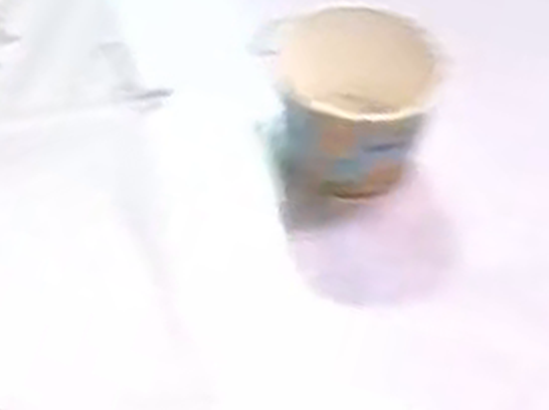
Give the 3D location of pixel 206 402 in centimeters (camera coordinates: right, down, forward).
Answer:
(-3.3, 9.6, 63.3)

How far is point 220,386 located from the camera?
2.095 ft

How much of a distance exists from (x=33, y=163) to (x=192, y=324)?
13.8cm

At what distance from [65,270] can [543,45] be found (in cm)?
35.7

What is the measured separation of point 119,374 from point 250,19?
0.962ft

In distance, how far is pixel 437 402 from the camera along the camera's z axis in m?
0.641

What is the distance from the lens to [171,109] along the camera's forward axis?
30.57 inches

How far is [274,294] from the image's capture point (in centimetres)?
68.5

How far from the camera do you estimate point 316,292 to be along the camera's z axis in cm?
68.7

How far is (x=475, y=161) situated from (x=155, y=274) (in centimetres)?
20.3

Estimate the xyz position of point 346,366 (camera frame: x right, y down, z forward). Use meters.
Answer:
(0.037, 0.082, 0.654)

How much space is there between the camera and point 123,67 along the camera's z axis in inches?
31.18

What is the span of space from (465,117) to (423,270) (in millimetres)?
132

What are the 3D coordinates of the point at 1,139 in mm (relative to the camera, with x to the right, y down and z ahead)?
(-153, -36, 735)

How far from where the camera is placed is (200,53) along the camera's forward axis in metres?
0.815

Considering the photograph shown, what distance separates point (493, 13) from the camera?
2.824ft

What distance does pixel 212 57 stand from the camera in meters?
0.815
